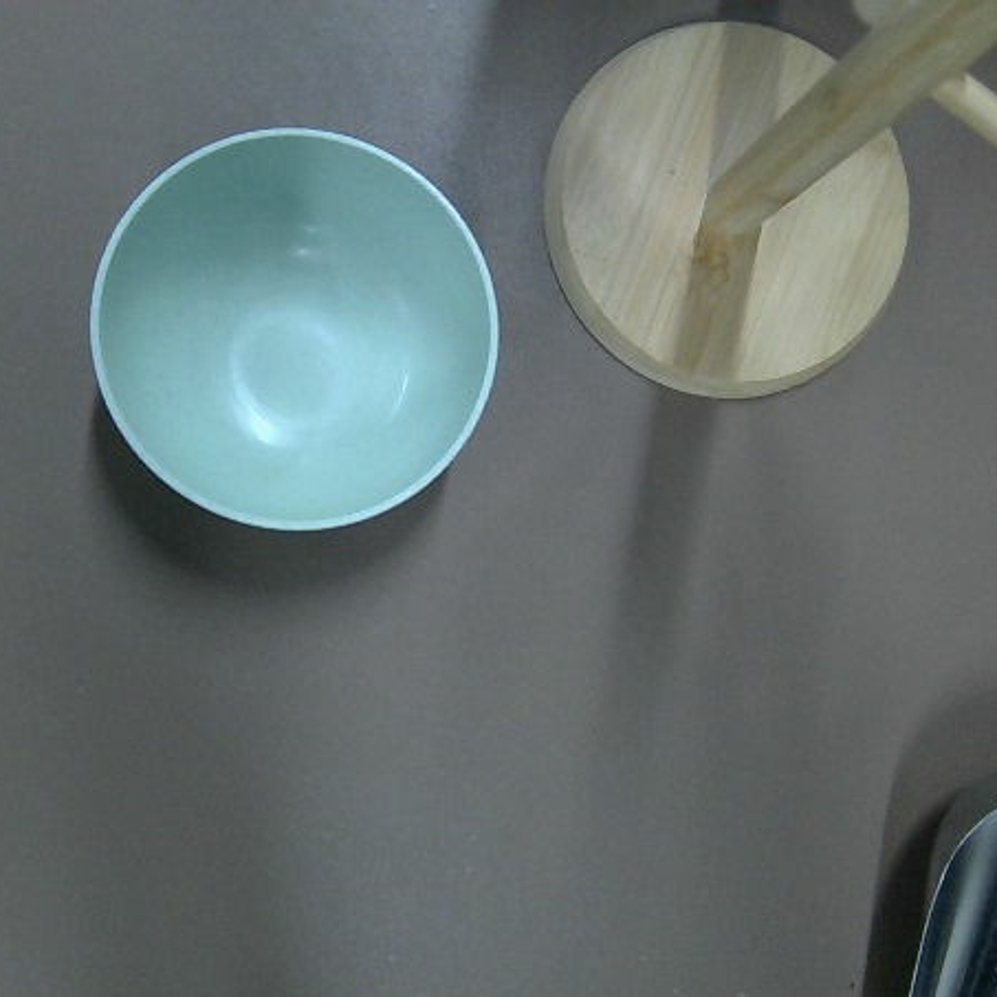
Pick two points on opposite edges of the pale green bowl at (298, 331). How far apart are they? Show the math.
Real size ≈ 13.3 cm
Edge pixels: (91, 330), (496, 330)
Size in the image = 496 − 91 = 405 px
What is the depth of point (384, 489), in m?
0.346
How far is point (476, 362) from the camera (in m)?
0.347
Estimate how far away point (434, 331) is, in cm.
36.6
